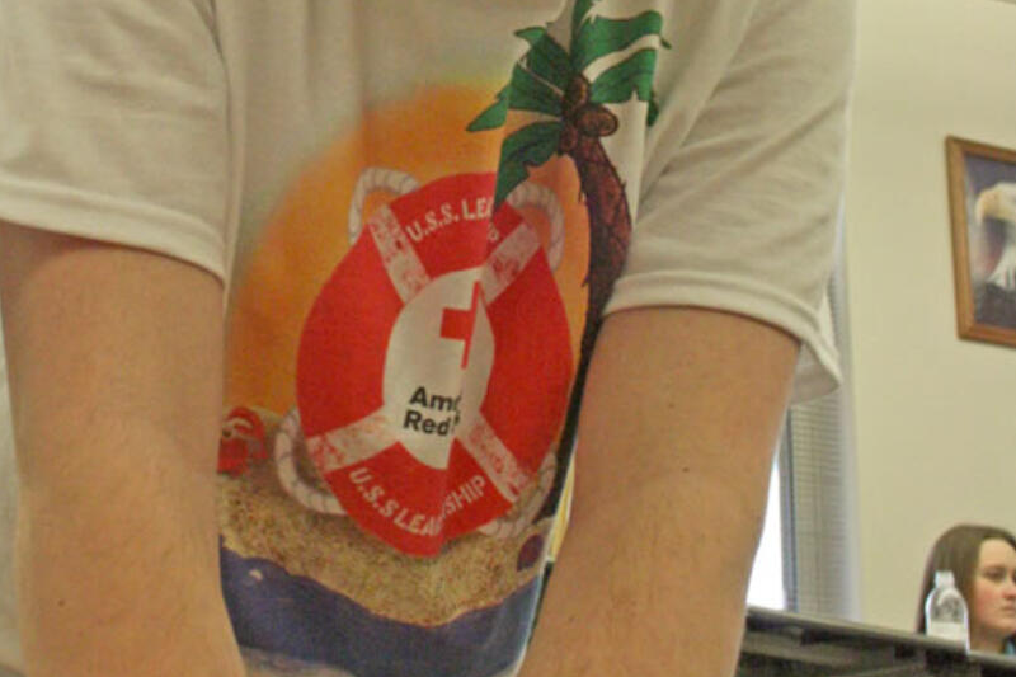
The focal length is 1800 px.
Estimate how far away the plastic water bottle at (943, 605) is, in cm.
374.6
